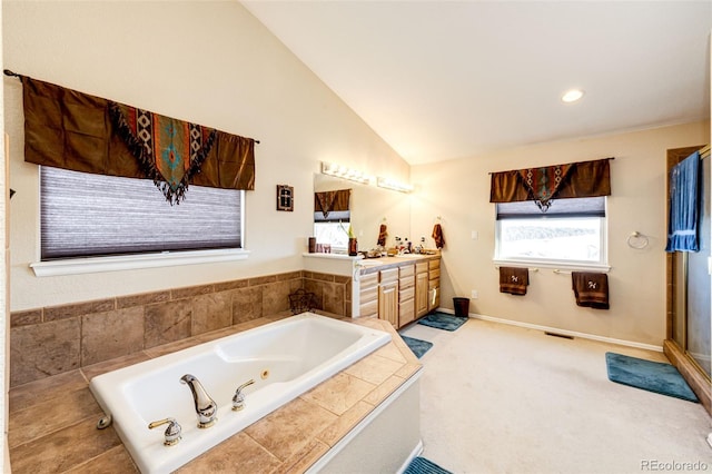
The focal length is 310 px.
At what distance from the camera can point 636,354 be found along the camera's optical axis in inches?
125

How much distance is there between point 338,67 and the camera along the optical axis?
9.72 feet

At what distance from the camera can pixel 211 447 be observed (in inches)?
46.9

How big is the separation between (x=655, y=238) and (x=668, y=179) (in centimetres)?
61

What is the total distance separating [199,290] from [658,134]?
4650mm

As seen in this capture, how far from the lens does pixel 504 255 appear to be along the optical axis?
4.19 meters

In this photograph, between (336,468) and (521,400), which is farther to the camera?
(521,400)

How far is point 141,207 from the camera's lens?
2008 mm

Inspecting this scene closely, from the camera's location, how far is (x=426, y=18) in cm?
228

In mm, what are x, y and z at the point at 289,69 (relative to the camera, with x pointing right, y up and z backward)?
(-622, 1574, -2895)

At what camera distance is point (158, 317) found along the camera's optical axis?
6.84 ft

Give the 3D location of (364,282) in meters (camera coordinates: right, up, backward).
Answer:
(0.08, -0.43, -2.97)

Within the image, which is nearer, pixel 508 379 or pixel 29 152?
pixel 29 152

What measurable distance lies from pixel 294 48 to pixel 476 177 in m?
2.83

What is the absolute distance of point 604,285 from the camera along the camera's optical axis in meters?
3.43

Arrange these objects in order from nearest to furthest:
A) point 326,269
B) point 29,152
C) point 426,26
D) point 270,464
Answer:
point 270,464, point 29,152, point 426,26, point 326,269

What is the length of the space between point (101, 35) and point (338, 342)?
2487 millimetres

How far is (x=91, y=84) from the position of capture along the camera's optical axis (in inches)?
70.9

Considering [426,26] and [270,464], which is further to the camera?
[426,26]

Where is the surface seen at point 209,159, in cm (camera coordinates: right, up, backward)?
(-108, 57, -228)

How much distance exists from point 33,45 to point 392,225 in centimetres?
377

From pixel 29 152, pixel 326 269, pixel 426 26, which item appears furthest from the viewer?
pixel 326 269

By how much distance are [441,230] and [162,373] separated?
12.4 feet
